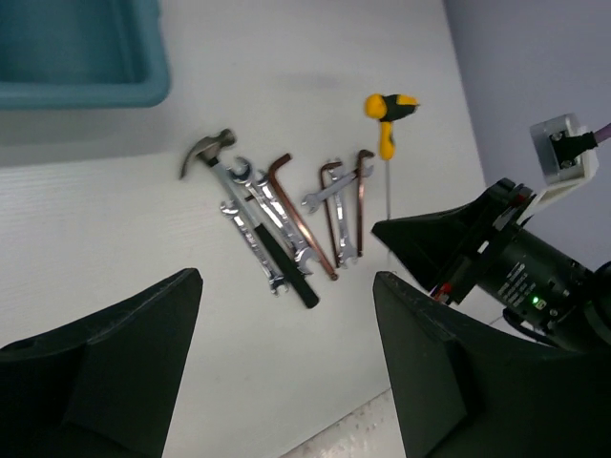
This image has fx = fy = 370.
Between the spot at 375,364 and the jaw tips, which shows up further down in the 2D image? In the 2D image, the spot at 375,364 appears further down.
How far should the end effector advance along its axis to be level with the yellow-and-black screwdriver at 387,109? 19.4 cm in the pointing direction.
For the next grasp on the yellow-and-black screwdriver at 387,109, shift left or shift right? Right, judging by the image.
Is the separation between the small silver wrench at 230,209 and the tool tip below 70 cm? yes
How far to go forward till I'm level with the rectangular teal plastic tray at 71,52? The rectangular teal plastic tray at 71,52: 27.1 cm.
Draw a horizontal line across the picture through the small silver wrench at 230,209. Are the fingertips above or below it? The fingertips appear below the small silver wrench at 230,209 in the picture.
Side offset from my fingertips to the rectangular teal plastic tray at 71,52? From here, 21.4 cm to the left.
